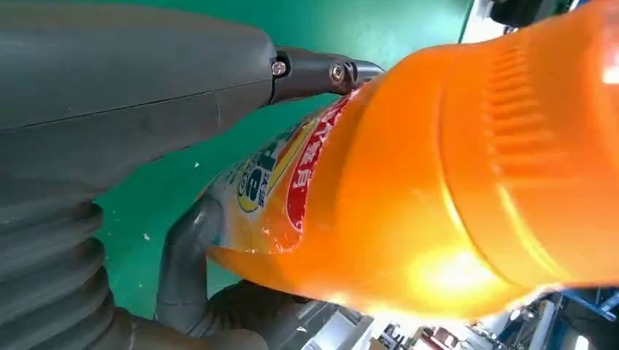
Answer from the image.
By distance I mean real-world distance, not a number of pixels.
Please estimate how far the point at (144, 305) lies from the point at (336, 324).
=> 1.48 metres.
Need depth of the point at (336, 324) from the camera.
=> 1.66 metres.
depth check: the point at (220, 160) beyond the point at (462, 39)?
=> No.
